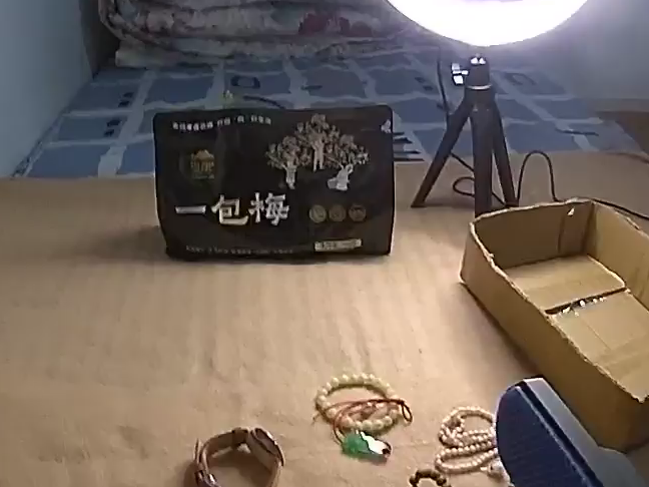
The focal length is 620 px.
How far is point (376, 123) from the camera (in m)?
0.590
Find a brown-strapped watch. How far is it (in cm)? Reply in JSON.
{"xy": [247, 438], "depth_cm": 40.4}
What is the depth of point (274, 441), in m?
0.391
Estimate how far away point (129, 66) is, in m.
1.368
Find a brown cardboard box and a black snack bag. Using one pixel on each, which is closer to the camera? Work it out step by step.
Brown cardboard box: at (632, 339), depth ≈ 45.9 cm
Black snack bag: at (247, 184), depth ≈ 61.4 cm
Comparison: 45.9 < 61.4
Answer: brown cardboard box
